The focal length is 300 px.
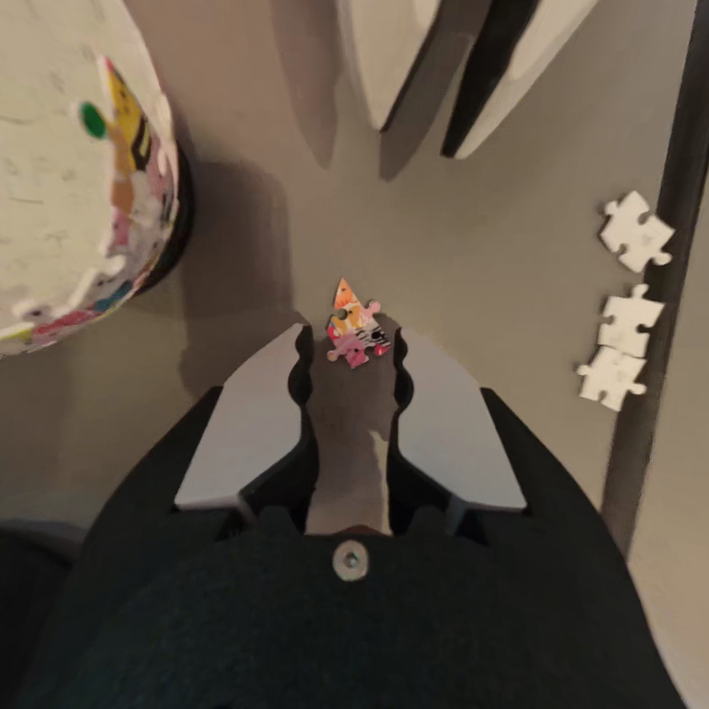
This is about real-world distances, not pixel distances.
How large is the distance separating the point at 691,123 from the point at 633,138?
29 millimetres

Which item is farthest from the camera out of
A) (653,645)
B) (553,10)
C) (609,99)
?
(609,99)

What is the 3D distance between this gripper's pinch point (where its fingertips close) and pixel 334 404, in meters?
0.039

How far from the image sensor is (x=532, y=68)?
7.4 cm

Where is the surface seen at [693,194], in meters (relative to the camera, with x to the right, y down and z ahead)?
(0.167, -0.079, 0.147)

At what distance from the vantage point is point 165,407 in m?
0.148

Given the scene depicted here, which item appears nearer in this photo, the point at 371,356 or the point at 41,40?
the point at 41,40

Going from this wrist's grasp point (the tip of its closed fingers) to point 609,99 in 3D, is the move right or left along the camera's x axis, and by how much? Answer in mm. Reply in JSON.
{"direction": "right", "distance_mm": 118}

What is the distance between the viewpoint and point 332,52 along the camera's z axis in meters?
0.127

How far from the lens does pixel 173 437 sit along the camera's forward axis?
7.5 cm

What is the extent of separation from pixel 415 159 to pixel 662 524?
24.8cm

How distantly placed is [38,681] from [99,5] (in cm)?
11.9

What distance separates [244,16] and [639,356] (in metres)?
0.242

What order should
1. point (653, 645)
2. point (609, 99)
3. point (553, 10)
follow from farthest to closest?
1. point (609, 99)
2. point (553, 10)
3. point (653, 645)

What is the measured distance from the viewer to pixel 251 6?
122 mm

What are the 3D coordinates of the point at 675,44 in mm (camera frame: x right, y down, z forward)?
(145, -140, 135)

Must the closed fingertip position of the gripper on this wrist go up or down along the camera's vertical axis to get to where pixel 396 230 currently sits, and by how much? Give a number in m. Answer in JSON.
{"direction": "up", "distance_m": 0.049}

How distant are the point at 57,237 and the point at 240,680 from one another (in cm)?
8.6

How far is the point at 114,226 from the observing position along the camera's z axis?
6.5 centimetres

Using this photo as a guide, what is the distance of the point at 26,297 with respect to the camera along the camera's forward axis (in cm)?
6.2

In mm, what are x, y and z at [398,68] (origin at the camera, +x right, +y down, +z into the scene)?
(10, -64, 66)

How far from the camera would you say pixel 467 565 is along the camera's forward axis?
49 mm

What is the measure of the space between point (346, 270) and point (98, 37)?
98mm

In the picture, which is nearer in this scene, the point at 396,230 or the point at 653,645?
the point at 653,645

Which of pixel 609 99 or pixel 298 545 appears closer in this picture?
pixel 298 545

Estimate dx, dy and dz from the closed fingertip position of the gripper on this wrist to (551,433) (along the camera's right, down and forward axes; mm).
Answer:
(109, 54, 21)

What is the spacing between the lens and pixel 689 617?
7.43 inches
